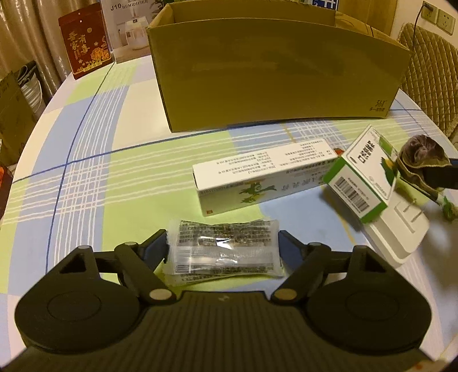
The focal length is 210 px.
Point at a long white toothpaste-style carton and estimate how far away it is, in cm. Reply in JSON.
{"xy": [257, 177], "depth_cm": 16.2}
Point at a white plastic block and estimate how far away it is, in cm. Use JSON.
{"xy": [401, 232], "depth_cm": 13.0}
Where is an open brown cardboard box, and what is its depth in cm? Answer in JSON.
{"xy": [274, 77], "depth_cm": 20.0}
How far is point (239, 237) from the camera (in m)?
0.141
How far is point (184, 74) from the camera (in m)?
0.186
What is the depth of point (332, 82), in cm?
21.0
